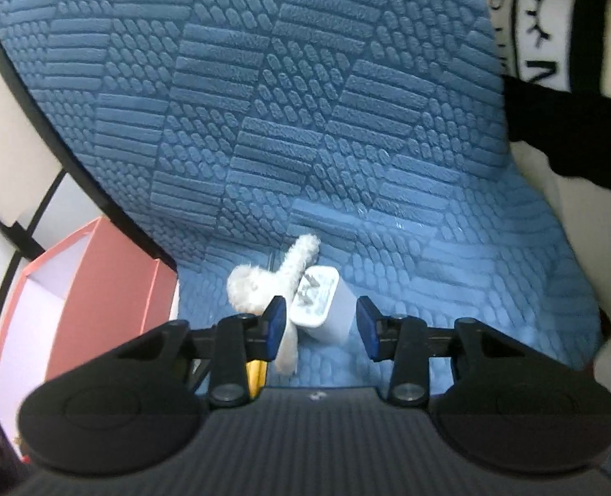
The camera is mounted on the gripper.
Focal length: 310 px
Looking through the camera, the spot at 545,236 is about 18cm away.
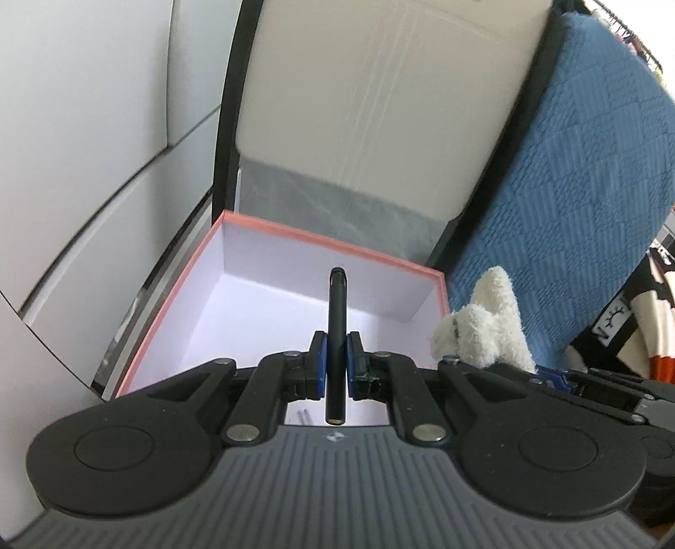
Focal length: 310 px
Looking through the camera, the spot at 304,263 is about 44cm away.
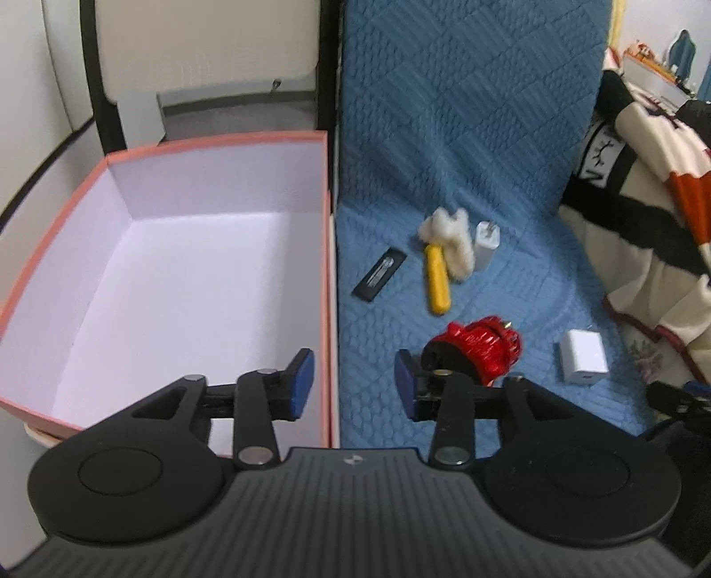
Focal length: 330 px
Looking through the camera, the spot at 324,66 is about 31cm away.
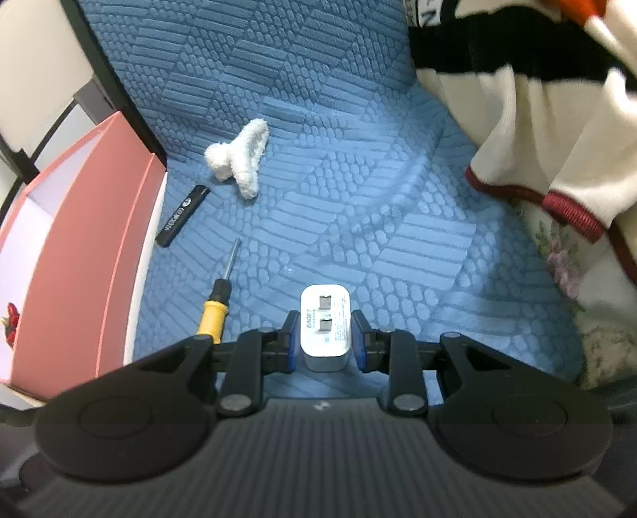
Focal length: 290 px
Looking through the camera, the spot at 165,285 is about 27cm away.
